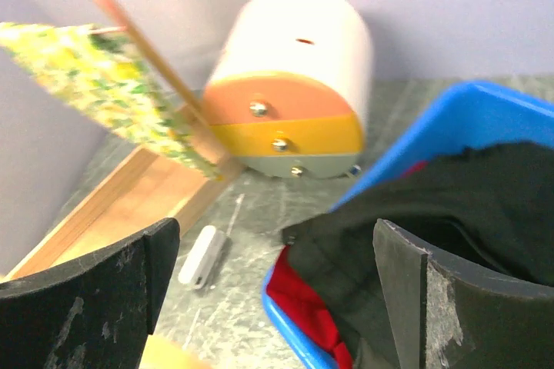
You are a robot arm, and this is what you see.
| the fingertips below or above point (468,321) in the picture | above |
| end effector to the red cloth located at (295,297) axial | 57 mm |
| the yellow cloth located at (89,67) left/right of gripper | left |
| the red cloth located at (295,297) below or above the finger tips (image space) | below |
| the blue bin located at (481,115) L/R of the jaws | right |
